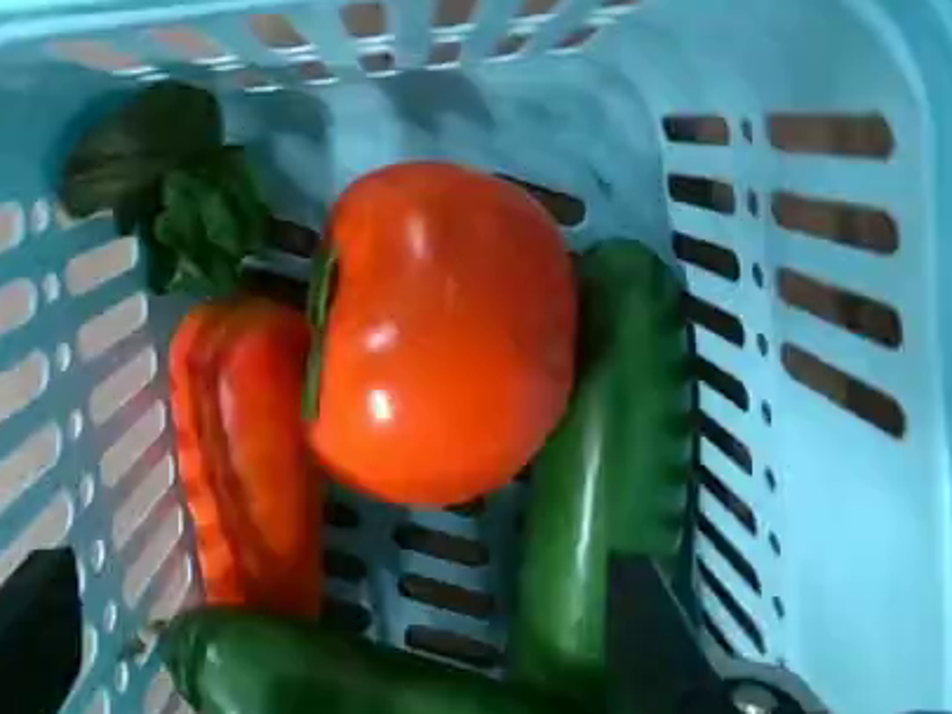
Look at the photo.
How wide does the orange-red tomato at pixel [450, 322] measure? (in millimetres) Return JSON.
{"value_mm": 62}
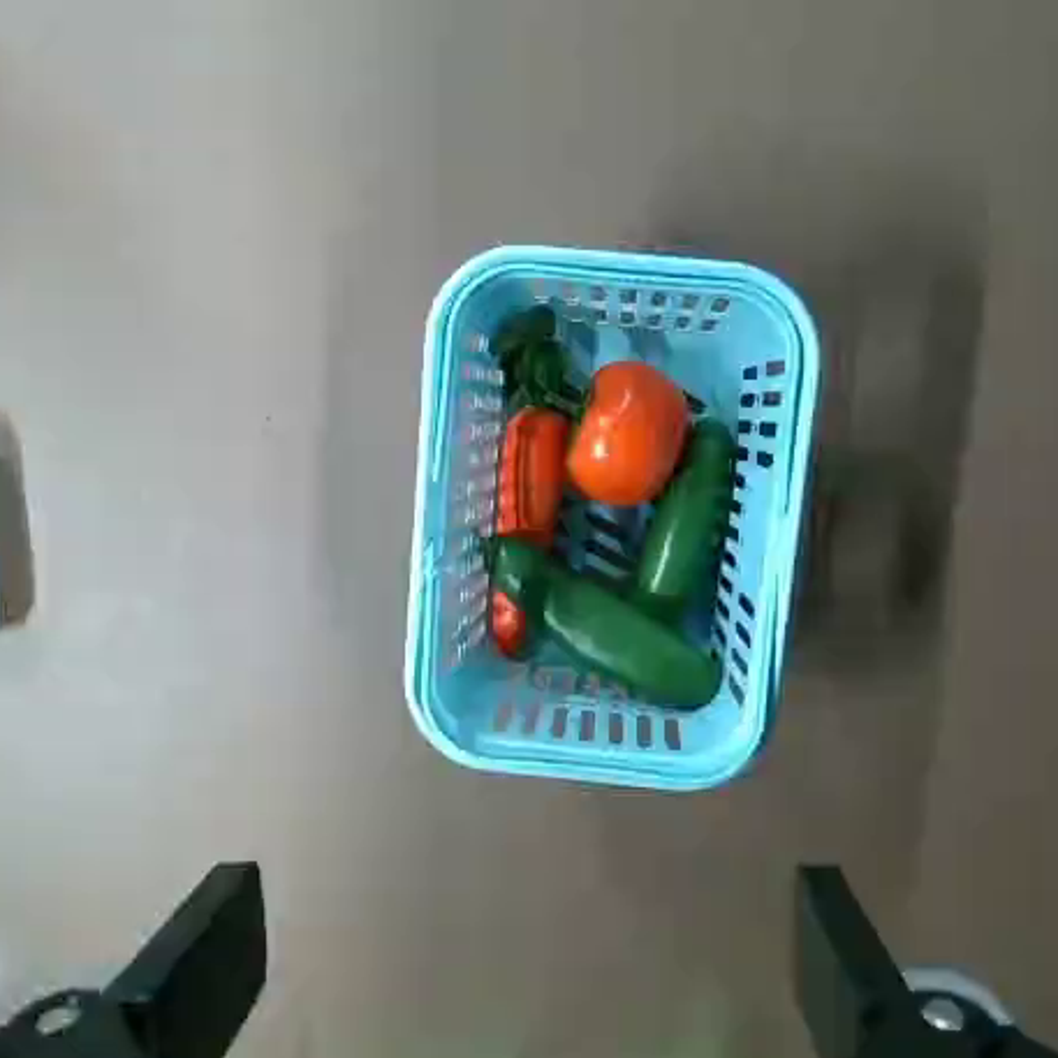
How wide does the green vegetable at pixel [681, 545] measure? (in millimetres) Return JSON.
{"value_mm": 44}
